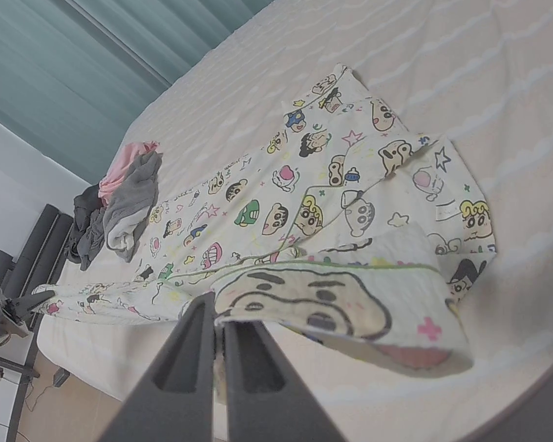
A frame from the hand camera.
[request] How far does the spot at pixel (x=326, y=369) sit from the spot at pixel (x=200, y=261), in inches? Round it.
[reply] 10in
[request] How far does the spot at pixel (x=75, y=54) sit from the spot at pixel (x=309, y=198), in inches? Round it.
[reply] 77in
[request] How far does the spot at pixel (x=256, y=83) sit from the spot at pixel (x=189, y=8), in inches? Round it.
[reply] 42in
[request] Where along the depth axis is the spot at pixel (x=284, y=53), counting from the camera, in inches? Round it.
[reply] 23in
